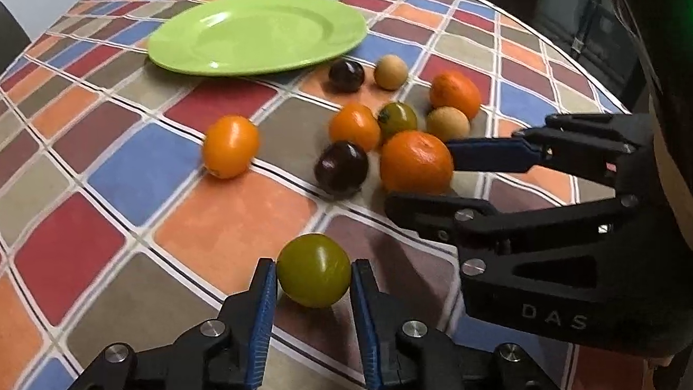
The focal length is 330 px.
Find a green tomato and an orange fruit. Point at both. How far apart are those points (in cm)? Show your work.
Green tomato: pixel (312, 269), depth ≈ 11.1 cm
Orange fruit: pixel (417, 163), depth ≈ 15.1 cm
Gap in the image plane ≈ 6.4 cm
Depth gap = 15.1 − 11.1 = 4.0 cm
Total distance = √(gap in the image plane² + depth gap²) = √(6.4² + 4.0²) = 7.5 cm
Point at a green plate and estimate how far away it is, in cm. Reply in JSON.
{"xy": [250, 32], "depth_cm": 31.0}
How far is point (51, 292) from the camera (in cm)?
12.7
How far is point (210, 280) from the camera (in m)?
0.141
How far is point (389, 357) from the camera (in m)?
0.068
